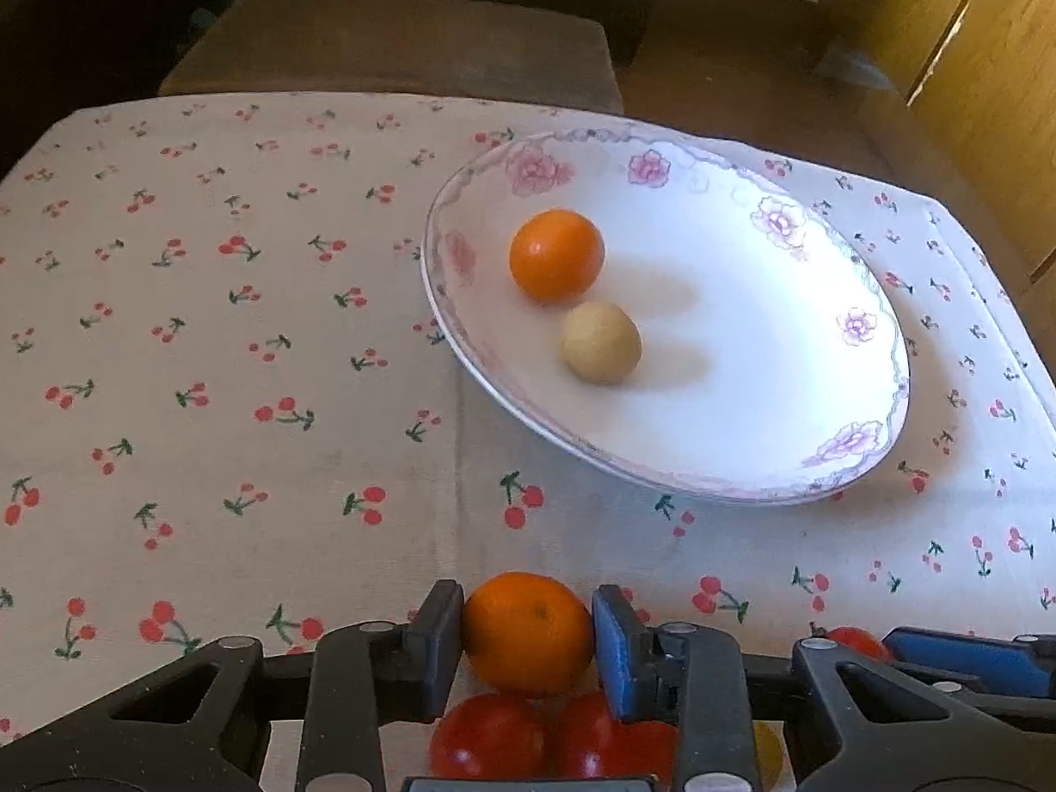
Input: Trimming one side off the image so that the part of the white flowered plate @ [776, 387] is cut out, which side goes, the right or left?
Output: right
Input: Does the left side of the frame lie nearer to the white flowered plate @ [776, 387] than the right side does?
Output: no
